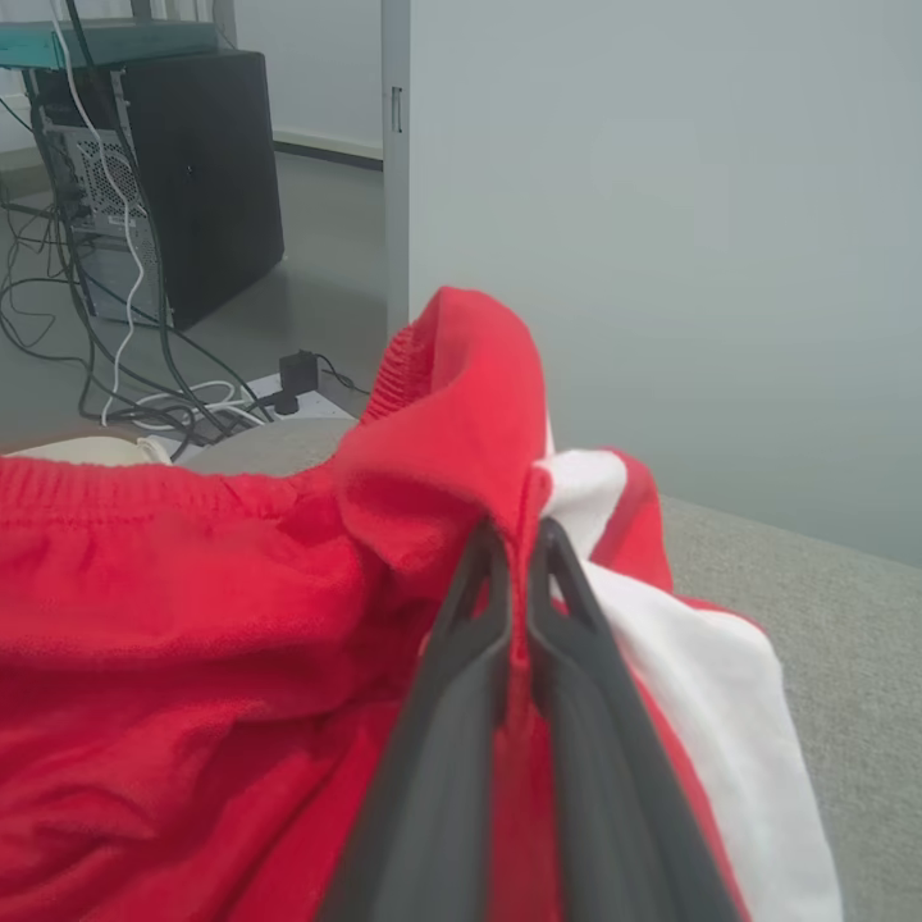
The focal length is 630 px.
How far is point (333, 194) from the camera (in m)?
2.19
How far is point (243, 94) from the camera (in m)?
1.28
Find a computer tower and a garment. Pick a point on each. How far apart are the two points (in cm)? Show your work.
Computer tower: pixel (179, 104), depth ~ 108.1 cm
Garment: pixel (37, 785), depth ~ 13.2 cm
Offset across the image ~ 90.4 cm
Depth offset = 108.1 - 13.2 = 94.9 cm
Straight-line distance = sqrt(offset across the image**2 + depth offset**2) = sqrt(90.4**2 + 94.9**2) = 131.1 cm
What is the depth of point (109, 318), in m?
1.26
